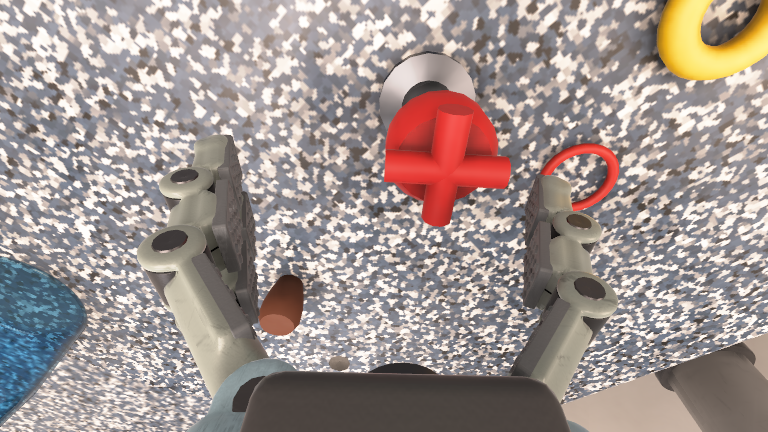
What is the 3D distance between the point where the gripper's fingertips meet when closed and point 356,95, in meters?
0.073

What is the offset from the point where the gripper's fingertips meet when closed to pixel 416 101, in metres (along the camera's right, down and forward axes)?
(0.010, -0.031, -0.015)

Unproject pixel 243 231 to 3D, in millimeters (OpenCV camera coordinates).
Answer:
(-52, 6, 129)

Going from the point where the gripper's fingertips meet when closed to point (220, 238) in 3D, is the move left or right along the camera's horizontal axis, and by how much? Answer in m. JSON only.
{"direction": "left", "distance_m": 0.045}

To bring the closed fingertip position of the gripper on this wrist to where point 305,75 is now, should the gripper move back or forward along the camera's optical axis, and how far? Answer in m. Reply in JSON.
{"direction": "forward", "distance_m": 0.039}

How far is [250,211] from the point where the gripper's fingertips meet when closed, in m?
0.059

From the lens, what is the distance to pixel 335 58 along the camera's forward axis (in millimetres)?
180

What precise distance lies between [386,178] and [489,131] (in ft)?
0.137

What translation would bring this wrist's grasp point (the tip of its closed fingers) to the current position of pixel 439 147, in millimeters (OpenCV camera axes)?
(17, -11, -28)

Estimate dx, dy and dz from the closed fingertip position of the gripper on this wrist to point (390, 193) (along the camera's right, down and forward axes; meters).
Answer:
(0.002, -0.003, 0.081)

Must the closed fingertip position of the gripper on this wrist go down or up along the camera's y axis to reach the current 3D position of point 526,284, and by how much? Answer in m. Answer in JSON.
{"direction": "down", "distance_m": 0.034}

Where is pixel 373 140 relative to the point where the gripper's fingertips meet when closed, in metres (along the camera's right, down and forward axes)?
(-0.008, -0.033, 0.060)

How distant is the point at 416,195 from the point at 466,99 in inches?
1.60

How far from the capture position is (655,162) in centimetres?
21.1

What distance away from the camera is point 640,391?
1310 mm

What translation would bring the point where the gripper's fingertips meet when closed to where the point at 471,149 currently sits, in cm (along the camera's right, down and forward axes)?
(3.0, -1.3, -1.8)

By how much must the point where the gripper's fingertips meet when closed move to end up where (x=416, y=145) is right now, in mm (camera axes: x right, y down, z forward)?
(10, -14, -19)

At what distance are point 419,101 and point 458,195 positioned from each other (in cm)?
4.0

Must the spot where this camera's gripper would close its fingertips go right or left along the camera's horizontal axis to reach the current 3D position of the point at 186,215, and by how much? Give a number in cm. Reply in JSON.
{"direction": "left", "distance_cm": 5.6}

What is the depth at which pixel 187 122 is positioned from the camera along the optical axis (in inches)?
7.90
